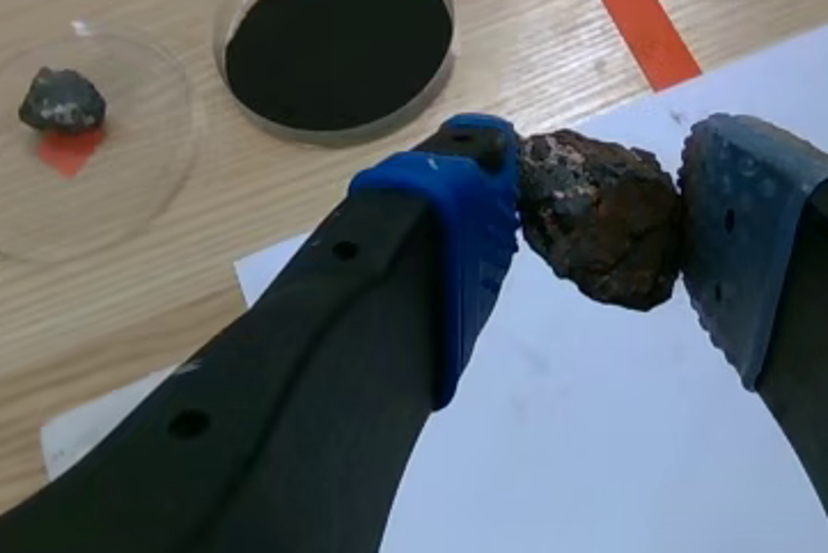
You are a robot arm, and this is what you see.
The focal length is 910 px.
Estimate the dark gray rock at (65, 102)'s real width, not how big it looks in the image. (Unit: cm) Approx. 2.6 centimeters.
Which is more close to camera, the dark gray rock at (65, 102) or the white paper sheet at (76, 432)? The white paper sheet.
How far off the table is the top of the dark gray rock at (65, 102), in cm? Approx. 1.9 centimeters.
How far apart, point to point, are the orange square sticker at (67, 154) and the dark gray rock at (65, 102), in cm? Approx. 2.1 centimeters.
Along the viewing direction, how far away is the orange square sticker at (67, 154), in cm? Approx. 31.5 centimeters.
